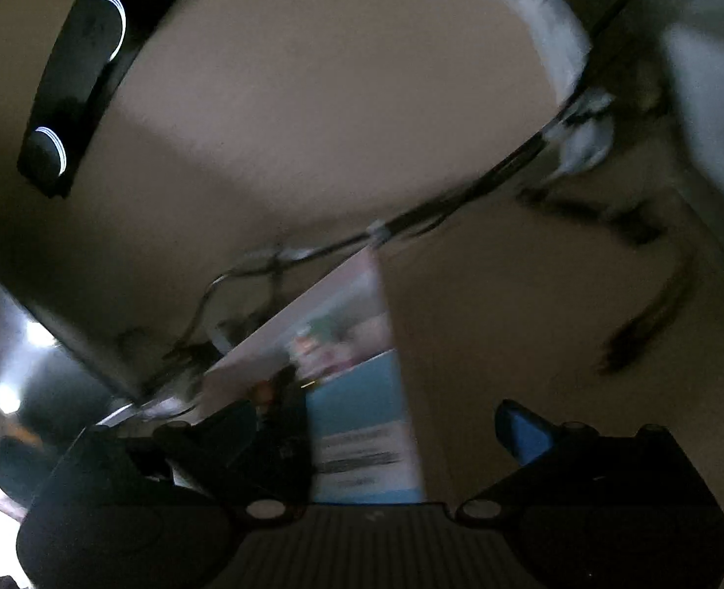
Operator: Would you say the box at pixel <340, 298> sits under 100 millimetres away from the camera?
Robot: no
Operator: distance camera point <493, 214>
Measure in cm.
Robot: 29 centimetres
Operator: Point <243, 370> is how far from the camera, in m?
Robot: 0.31 metres
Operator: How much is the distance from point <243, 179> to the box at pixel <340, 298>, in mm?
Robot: 138 millimetres
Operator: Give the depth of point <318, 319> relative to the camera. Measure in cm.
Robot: 27 centimetres
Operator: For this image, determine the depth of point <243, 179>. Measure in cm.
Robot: 29 centimetres
